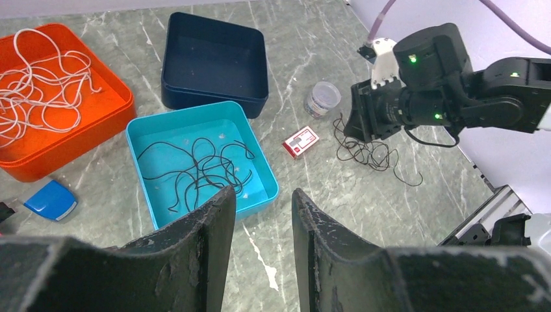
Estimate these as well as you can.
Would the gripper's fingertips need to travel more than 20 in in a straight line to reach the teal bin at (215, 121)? No.
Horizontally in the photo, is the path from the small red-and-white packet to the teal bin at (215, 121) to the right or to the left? Left.
